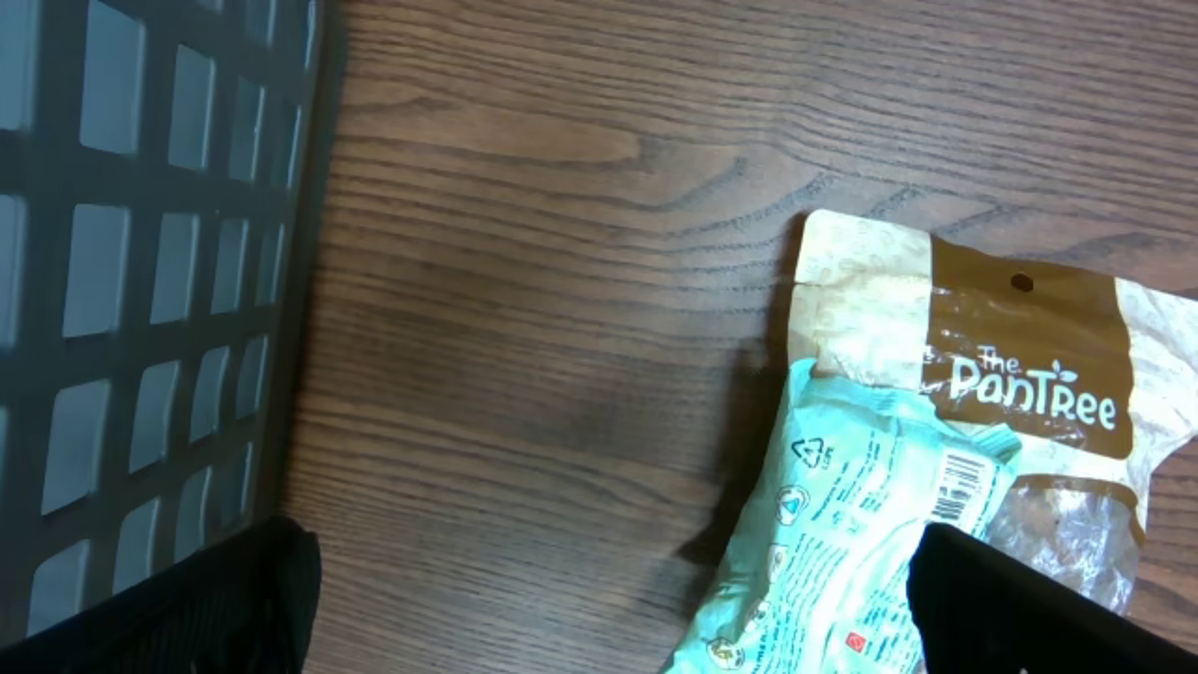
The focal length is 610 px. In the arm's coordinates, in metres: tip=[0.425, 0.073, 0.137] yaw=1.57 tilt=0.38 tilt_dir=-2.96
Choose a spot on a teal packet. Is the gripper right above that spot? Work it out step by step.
Teal packet: pixel (871, 470)
Spot straight below the gripper: (623, 394)
Offset right in the image ~ 0.076 m
Offset up in the image ~ -0.012 m
Image right, in the arm's axes = (cos(yaw), sin(yaw)) = (cos(1.57), sin(1.57)) = (0.001, 1.000)
Image up, in the arm's axes = (-sin(yaw), cos(yaw)) = (-1.000, 0.001)
Move = offset right * image right + offset up * image up = 0.076 * (0.001, 1.000) + (-0.012) * (-1.000, 0.001) = (0.012, 0.076) m
Goal = tip + move = (0.425, 0.073) + (0.012, 0.076) = (0.437, 0.149) m
Length of the move = sqrt(0.012**2 + 0.076**2) = 0.077 m
Lined up (within 0.02 m)? 0.077 >= 0.02, so no
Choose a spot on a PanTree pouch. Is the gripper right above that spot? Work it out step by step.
PanTree pouch: pixel (1041, 347)
Spot straight below the gripper: (623, 394)
Offset right in the image ~ 0.137 m
Offset up in the image ~ 0.024 m
Image right, in the arm's axes = (cos(yaw), sin(yaw)) = (cos(1.57), sin(1.57)) = (0.001, 1.000)
Image up, in the arm's axes = (-sin(yaw), cos(yaw)) = (-1.000, 0.001)
Move = offset right * image right + offset up * image up = 0.137 * (0.001, 1.000) + 0.024 * (-1.000, 0.001) = (-0.024, 0.137) m
Goal = tip + move = (0.425, 0.073) + (-0.024, 0.137) = (0.401, 0.210) m
Length of the move = sqrt((-0.024)**2 + 0.137**2) = 0.139 m
Lined up (within 0.02 m)? 0.139 >= 0.02, so no
